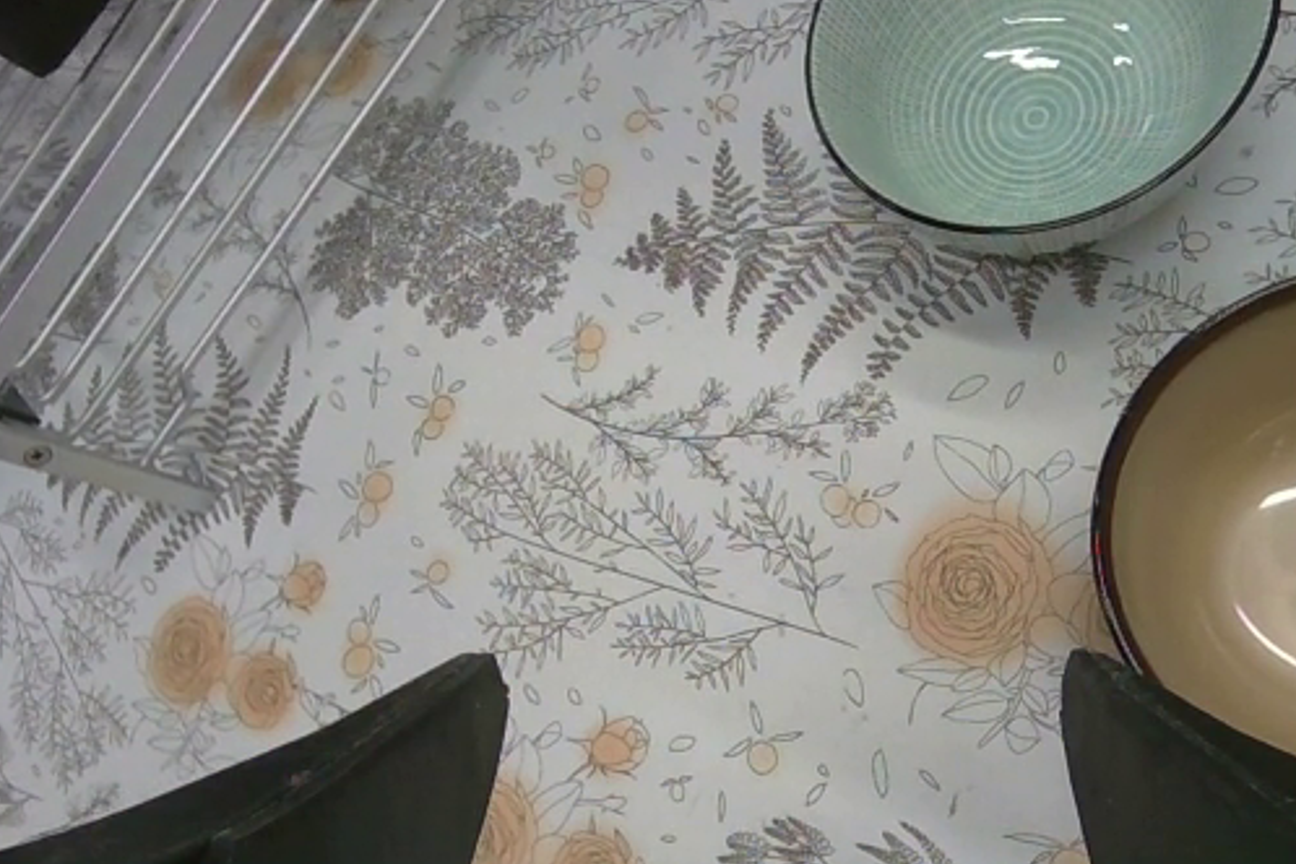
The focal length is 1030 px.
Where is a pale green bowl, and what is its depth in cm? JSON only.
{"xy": [1024, 71], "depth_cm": 28.8}
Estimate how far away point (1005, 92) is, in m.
0.29
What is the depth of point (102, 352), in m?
0.42
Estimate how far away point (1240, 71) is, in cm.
22.6
